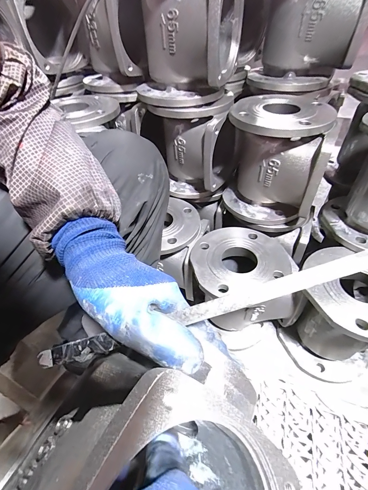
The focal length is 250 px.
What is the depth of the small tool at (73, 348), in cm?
18.2
